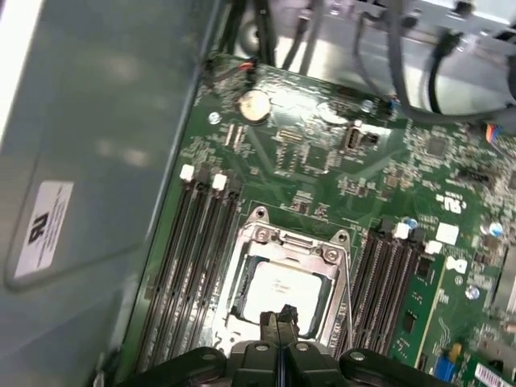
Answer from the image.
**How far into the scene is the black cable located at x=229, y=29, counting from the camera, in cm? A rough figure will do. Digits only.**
23

